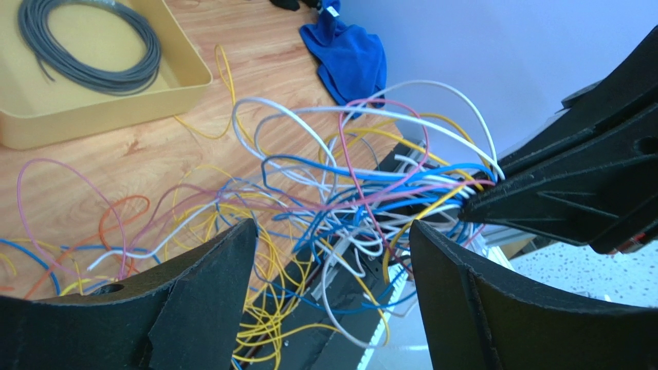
Camera distance of point (461, 257) in cm?
=> 9.9
Camera distance of point (559, 274) in cm?
=> 212.3
Camera distance of point (71, 114) in cm?
=> 26.4
Camera distance of point (431, 297) in cm?
=> 11.6
Camera distance of point (222, 81) in cm?
=> 45.0
Camera distance of point (401, 20) in cm?
=> 67.4
Point (536, 143): more than 7 cm from the lens or not? Write 1 for yes and 0 for no.
=> 1
Give the 3D distance separating point (71, 114) and point (559, 274). (in cm)
=> 256.9
